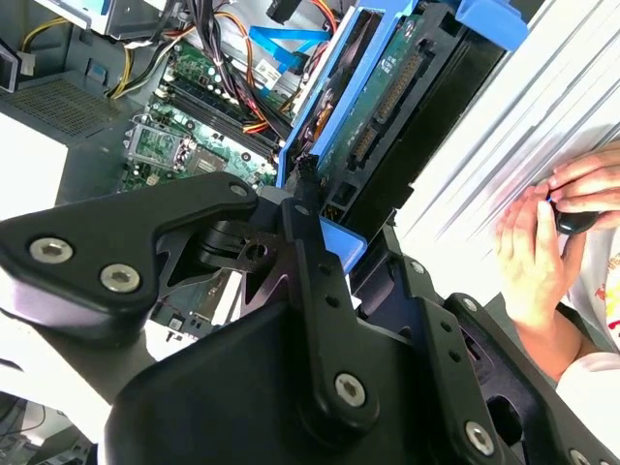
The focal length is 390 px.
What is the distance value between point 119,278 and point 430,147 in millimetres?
96

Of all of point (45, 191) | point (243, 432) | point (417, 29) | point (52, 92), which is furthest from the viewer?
point (52, 92)

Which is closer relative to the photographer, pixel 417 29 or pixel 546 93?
pixel 417 29

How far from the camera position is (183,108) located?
44.3cm

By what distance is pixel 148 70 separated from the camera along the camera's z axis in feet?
1.398

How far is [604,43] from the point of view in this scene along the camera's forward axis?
1.296ft

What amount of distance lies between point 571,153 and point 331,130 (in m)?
0.430

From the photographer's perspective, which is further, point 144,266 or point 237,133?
point 237,133

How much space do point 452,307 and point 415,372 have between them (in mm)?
38

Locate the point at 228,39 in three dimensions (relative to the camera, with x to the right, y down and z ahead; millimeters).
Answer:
(-88, -210, 420)

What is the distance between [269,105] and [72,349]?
346 mm

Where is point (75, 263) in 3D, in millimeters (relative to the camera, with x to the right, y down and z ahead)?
(-39, 5, 64)

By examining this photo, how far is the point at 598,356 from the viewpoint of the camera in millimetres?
643

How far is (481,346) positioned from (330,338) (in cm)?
5.4

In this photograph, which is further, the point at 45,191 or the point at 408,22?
the point at 45,191

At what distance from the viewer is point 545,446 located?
7.8cm

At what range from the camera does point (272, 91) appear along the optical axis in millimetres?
427

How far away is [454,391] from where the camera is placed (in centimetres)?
7.4

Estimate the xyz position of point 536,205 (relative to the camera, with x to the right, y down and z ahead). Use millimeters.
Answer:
(268, -29, 448)

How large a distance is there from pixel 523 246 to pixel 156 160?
46.0cm

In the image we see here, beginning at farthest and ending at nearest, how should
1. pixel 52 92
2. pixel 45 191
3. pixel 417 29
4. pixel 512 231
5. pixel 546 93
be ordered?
pixel 512 231, pixel 546 93, pixel 52 92, pixel 45 191, pixel 417 29

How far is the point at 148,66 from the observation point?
0.423m

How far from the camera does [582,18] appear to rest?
0.385m
